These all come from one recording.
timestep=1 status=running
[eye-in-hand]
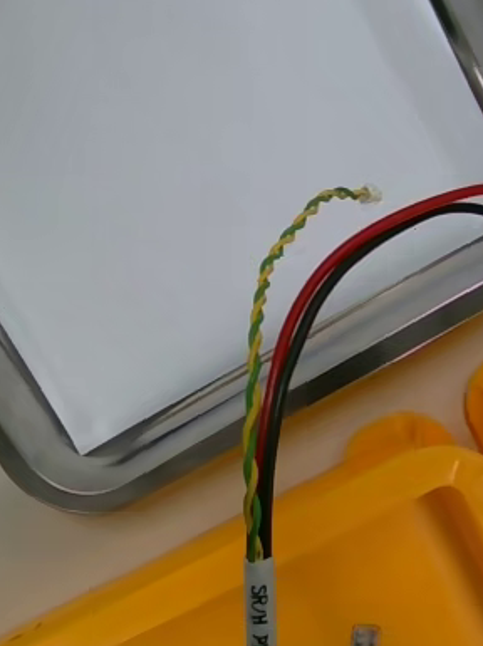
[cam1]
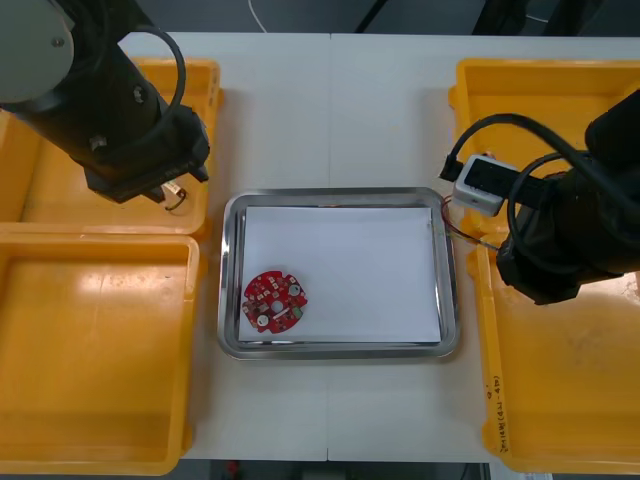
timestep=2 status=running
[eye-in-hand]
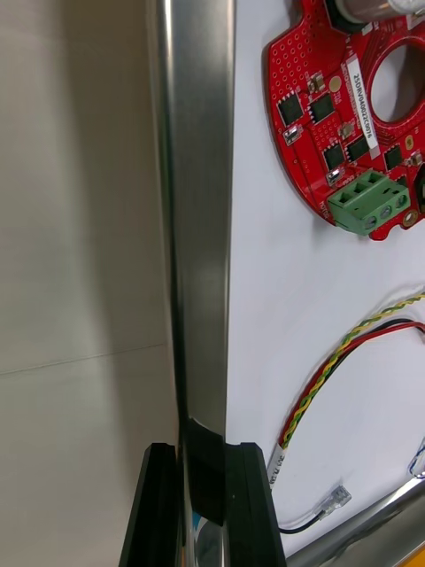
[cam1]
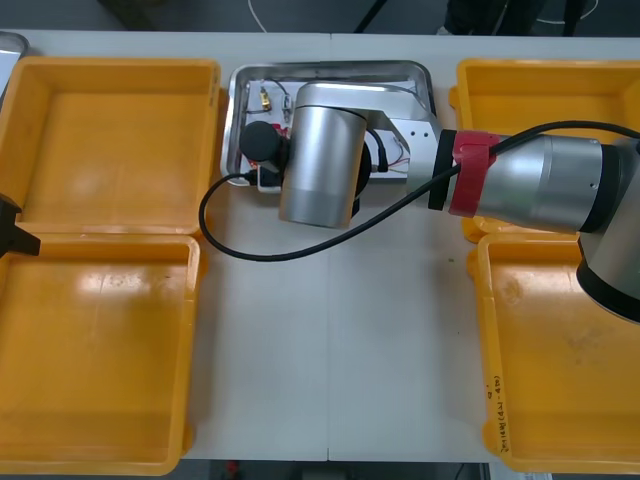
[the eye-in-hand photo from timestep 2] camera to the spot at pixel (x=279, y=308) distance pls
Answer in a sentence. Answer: The camera is separated from the spot at pixel (x=279, y=308) by 16 cm.
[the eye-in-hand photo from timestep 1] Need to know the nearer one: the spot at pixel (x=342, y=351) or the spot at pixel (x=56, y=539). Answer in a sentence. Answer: Between the spot at pixel (x=342, y=351) and the spot at pixel (x=56, y=539), the one more in the foreground is the spot at pixel (x=342, y=351).
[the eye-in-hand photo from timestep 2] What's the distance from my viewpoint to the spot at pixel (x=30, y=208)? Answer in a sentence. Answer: The camera sees the spot at pixel (x=30, y=208) at a depth of 10 cm.
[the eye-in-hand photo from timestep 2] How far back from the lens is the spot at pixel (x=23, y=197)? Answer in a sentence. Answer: The spot at pixel (x=23, y=197) has a depth from the camera of 9 cm.
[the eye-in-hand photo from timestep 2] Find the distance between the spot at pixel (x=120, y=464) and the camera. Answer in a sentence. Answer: The scene depth at the spot at pixel (x=120, y=464) is 15 cm.
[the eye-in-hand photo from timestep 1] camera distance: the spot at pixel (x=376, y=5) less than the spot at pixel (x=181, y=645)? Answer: Yes.
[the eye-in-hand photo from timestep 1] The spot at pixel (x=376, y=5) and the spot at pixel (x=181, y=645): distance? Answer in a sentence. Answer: In the real scene, the spot at pixel (x=376, y=5) and the spot at pixel (x=181, y=645) are separated by 29 cm, point to point.
